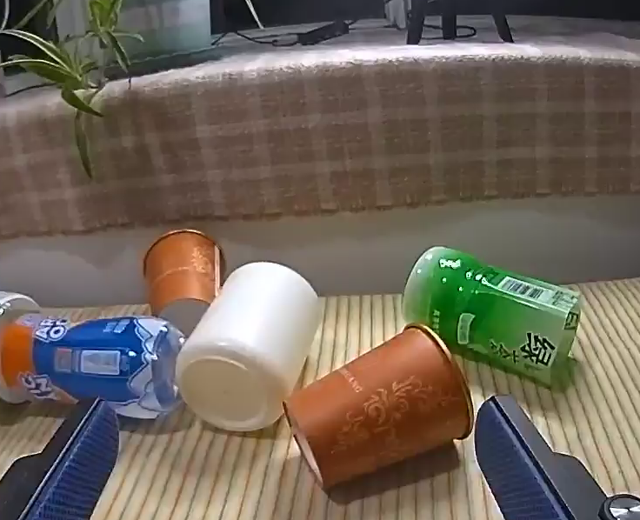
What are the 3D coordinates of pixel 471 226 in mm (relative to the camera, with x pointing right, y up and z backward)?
(139, 31, -477)

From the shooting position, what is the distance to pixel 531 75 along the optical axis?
1.350ft

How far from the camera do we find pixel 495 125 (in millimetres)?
434

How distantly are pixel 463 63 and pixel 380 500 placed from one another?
1.106ft

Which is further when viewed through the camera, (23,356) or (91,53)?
(91,53)

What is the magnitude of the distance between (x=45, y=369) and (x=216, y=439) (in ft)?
0.404

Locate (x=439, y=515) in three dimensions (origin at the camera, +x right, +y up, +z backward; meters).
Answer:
(0.063, -0.133, -0.252)

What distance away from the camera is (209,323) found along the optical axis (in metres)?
0.318

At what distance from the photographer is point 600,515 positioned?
71mm

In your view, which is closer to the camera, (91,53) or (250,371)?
(250,371)

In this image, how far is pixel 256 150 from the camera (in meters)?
0.453

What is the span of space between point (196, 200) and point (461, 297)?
0.256 m

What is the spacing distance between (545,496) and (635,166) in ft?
1.511

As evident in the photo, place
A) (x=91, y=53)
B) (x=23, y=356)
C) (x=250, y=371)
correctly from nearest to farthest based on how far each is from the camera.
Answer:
(x=250, y=371), (x=23, y=356), (x=91, y=53)

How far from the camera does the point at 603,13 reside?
1.082 metres

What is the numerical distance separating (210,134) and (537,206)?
303 millimetres

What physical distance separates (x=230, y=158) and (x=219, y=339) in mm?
209

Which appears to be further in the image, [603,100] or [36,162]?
[36,162]

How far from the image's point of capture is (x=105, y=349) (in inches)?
12.18

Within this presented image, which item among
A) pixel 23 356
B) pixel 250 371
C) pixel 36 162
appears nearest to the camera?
pixel 250 371

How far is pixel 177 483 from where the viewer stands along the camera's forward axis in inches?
11.23

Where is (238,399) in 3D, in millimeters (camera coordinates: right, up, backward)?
(-47, -82, -306)

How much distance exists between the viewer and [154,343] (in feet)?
1.032
